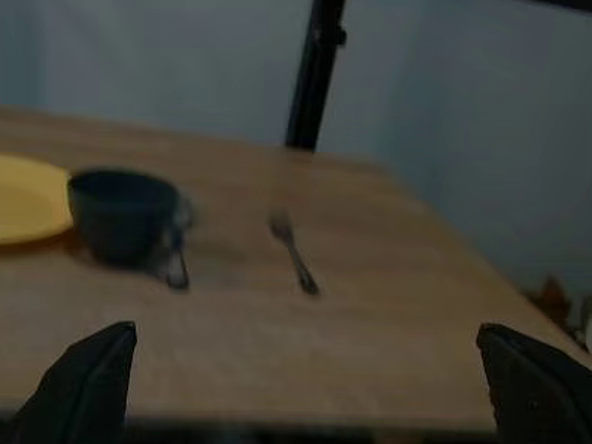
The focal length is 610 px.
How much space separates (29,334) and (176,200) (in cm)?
16.9

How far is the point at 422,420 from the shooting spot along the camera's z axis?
407 millimetres

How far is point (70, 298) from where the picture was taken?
0.438m

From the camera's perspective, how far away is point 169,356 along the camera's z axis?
40.3 centimetres

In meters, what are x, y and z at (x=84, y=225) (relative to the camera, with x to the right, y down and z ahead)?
(-0.167, 0.003, 0.465)

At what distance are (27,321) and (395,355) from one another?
276 millimetres

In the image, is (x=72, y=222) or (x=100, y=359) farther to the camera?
(x=72, y=222)

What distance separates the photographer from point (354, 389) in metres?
0.421

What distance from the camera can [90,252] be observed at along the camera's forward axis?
0.502 m

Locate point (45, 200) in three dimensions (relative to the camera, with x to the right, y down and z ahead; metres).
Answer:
(-0.242, -0.021, 0.567)

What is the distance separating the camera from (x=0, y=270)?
44.9 centimetres

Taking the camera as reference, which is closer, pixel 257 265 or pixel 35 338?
pixel 35 338

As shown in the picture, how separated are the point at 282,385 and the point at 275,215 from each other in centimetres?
31.3

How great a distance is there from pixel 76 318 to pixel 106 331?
347 millimetres

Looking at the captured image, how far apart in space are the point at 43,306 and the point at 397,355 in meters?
0.270

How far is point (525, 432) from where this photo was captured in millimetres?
91

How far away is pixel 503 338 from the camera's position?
10.1 cm

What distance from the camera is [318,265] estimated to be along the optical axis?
59.0cm

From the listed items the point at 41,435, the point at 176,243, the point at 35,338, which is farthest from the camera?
the point at 176,243

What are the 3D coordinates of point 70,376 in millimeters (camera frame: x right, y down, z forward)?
(-31, 21, 80)

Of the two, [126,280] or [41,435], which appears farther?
[126,280]

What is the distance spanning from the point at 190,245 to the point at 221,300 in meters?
0.097

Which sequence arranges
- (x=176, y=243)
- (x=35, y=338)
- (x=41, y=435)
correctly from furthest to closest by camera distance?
(x=176, y=243), (x=35, y=338), (x=41, y=435)
